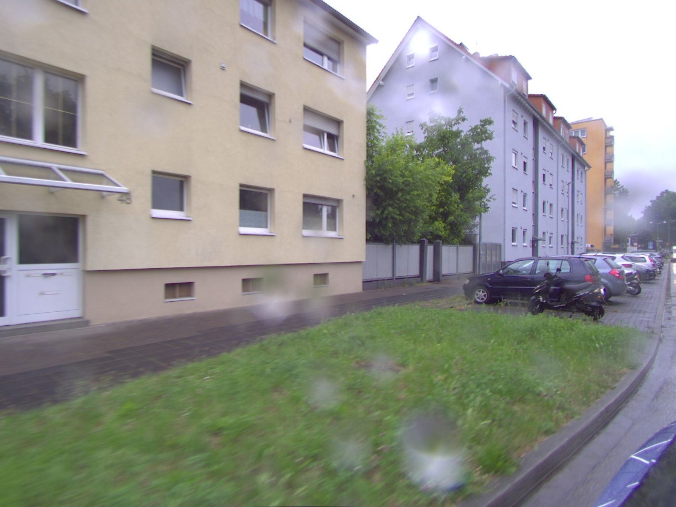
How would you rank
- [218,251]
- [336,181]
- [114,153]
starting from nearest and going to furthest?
1. [114,153]
2. [218,251]
3. [336,181]

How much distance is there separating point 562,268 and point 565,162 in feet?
137

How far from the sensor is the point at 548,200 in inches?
1556

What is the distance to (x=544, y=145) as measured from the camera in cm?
3813

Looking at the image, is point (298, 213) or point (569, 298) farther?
point (298, 213)

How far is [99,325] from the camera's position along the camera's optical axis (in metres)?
7.82

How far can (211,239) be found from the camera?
398 inches

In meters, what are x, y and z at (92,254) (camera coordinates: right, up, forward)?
(-4.80, -0.03, 7.88)

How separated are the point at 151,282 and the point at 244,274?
2628 millimetres

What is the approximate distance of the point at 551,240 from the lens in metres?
40.3

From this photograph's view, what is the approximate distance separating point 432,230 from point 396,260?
599 cm

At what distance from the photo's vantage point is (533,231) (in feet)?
116

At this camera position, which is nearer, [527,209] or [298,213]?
[298,213]

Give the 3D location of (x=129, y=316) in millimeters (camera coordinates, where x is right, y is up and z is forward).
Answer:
(-4396, -1283, 8567)

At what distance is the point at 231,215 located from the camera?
34.6 feet

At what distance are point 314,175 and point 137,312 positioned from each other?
670cm

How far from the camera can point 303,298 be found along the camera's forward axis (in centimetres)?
1289

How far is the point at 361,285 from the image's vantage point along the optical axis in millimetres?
15453

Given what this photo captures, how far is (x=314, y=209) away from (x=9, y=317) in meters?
8.97

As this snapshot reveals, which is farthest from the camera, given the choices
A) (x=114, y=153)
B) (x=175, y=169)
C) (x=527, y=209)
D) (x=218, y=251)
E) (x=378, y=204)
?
(x=527, y=209)

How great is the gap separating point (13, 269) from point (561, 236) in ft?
153

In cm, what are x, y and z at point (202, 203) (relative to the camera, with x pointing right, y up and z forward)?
(-327, 117, 987)

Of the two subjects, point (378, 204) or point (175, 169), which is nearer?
point (175, 169)
